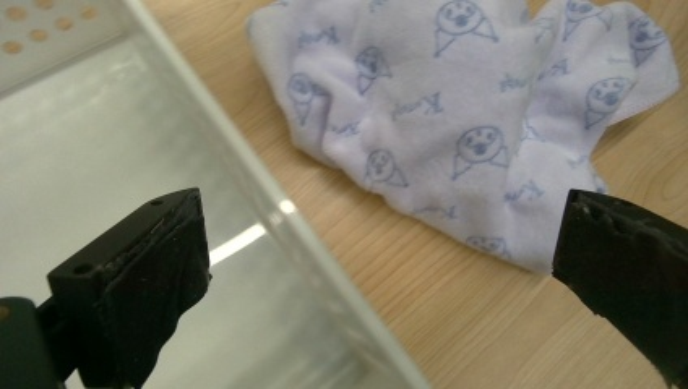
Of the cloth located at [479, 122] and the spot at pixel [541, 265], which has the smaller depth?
cloth located at [479, 122]
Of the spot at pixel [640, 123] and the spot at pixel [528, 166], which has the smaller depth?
spot at pixel [528, 166]
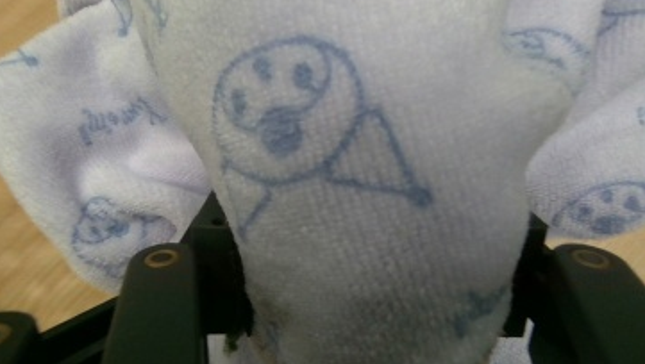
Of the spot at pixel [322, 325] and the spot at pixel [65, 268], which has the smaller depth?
spot at pixel [322, 325]
